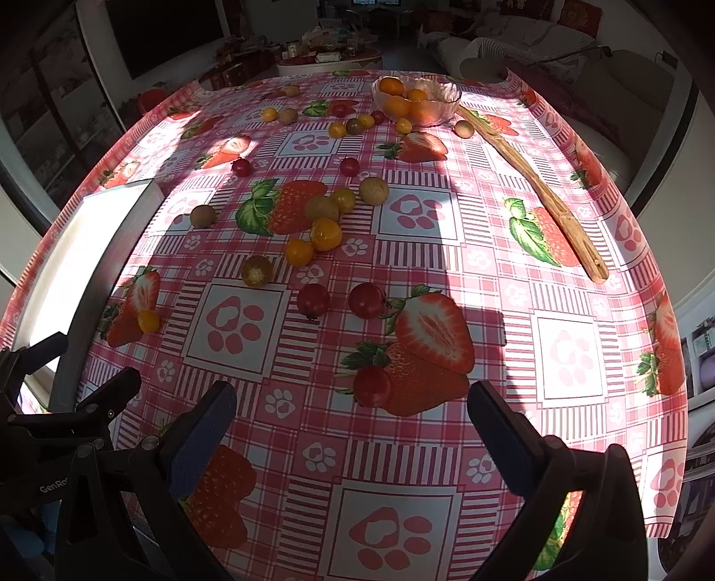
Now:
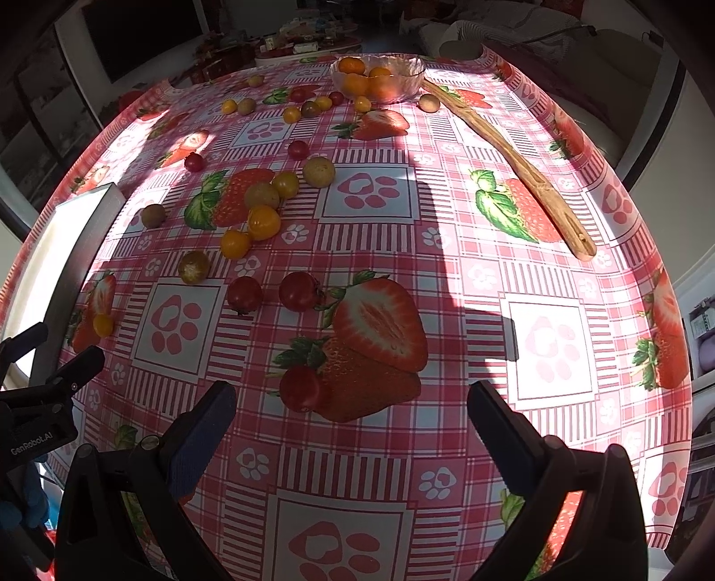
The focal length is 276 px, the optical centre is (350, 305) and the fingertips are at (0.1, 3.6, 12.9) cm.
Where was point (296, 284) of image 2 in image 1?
[365, 294]
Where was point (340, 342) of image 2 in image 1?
[402, 346]
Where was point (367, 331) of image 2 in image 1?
[425, 338]
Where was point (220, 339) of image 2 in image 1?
[285, 341]
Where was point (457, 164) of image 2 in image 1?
[492, 191]
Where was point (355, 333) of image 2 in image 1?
[415, 340]
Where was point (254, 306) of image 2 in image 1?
[322, 311]
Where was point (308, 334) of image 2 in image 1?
[373, 339]
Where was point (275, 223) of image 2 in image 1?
[338, 236]
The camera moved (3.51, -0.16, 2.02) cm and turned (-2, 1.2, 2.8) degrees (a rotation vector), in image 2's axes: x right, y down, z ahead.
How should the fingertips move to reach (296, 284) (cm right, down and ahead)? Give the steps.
In image 1: (365, 294)
Lens distortion: small
Without the rotation = (365, 294) rotated by (2, -1.2, -2.8) degrees = (358, 284)
Shift in x = 358 − 296 = 62 px
Pixels from centre = 358 − 350 = 8 px
Depth = (focal length × move right − pixels from centre × move ahead) ÷ shift = (276 × 3.51 − 8 × 2.02) ÷ 62 = (968.76 − 16.16) ÷ 62 = 952.6 ÷ 62 = 15.4 cm
Right of the camera = (x − centre x) × depth ÷ focal length = (296 − 350) × 15.4 ÷ 276 = -3.0 cm
Down from the camera = (y − centre y) × depth ÷ focal length = (284 − 305) × 15.4 ÷ 276 = -1.2 cm
From the fingertips = (right, down, depth) − fingertips = (-3.0, -1.2, 15.4) − (0.1, 3.6, 12.9) = (-3.1, -4.8, 2.5) cm
Between the fingers? no
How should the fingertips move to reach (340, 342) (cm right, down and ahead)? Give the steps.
In image 1: (402, 346)
Lens distortion: small
Without the rotation = (402, 346) rotated by (2, -1.2, -2.8) degrees = (398, 334)
Shift in x = 398 − 340 = 58 px
Pixels from centre = 398 − 350 = 48 px
Depth = (focal length × move right − pixels from centre × move ahead) ÷ shift = (276 × 3.51 − 48 × 2.02) ÷ 58 = (968.76 − 96.96) ÷ 58 = 871.8 ÷ 58 = 15.0 cm
Right of the camera = (x − centre x) × depth ÷ focal length = (340 − 350) × 15.0 ÷ 276 = -0.5 cm
Down from the camera = (y − centre y) × depth ÷ focal length = (342 − 305) × 15.0 ÷ 276 = 2.0 cm
From the fingertips = (right, down, depth) − fingertips = (-0.5, 2.0, 15.0) − (0.1, 3.6, 12.9) = (-0.6, -1.6, 2.1) cm
Between the fingers? no
